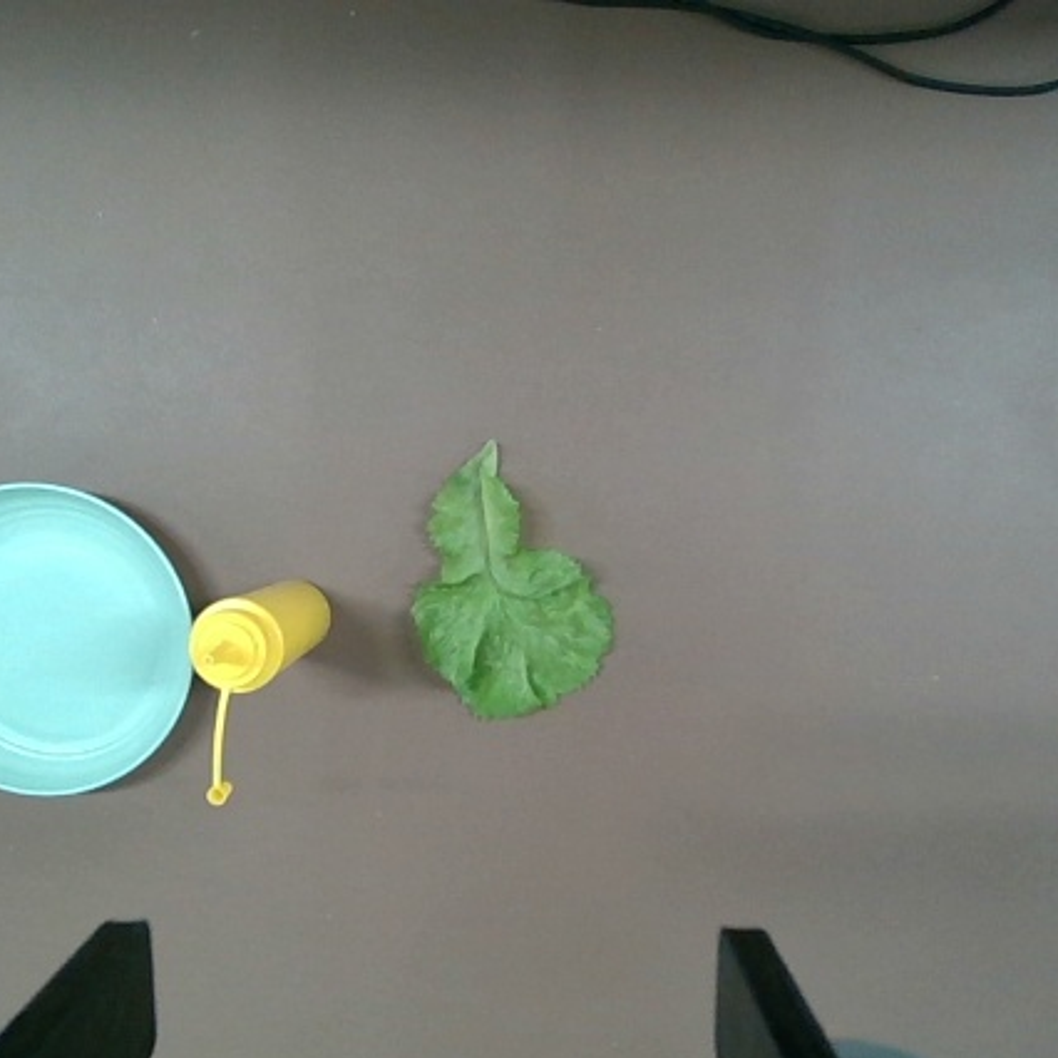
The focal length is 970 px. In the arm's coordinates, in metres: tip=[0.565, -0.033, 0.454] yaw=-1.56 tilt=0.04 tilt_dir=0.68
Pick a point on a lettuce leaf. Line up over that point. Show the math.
Lettuce leaf: at (515, 622)
Spot straight below the gripper: (502, 636)
Error right in the picture ~ 0.008 m
Error up in the picture ~ 0.009 m
Picture right, in the arm's axes = (cos(yaw), sin(yaw)) = (cos(-1.56), sin(-1.56)) = (0.011, -1.000)
Picture up, in the arm's axes = (-sin(yaw), cos(yaw)) = (1.000, 0.011)
Move = error right * picture right + error up * picture up = 0.008 * (0.011, -1.000) + 0.009 * (1.000, 0.011) = (0.009, -0.008) m
Goal = tip + move = (0.565, -0.033) + (0.009, -0.008) = (0.574, -0.041) m
Distance to move = sqrt(0.009**2 + (-0.008)**2) = 0.012 m
Lined up already (within 0.02 m)? 0.012 < 0.02, so yes
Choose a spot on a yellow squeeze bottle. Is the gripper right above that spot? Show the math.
Yellow squeeze bottle: at (244, 639)
Spot straight below the gripper: (502, 636)
Error right in the picture ~ -0.122 m
Error up in the picture ~ 0.017 m
Picture right, in the arm's axes = (cos(yaw), sin(yaw)) = (cos(-1.56), sin(-1.56)) = (0.011, -1.000)
Picture up, in the arm's axes = (-sin(yaw), cos(yaw)) = (1.000, 0.011)
Move = error right * picture right + error up * picture up = -0.122 * (0.011, -1.000) + 0.017 * (1.000, 0.011) = (0.016, 0.122) m
Goal = tip + move = (0.565, -0.033) + (0.016, 0.122) = (0.581, 0.089) m
Distance to move = sqrt(0.016**2 + 0.122**2) = 0.123 m
Lined up (within 0.02 m)? 0.123 >= 0.02, so no
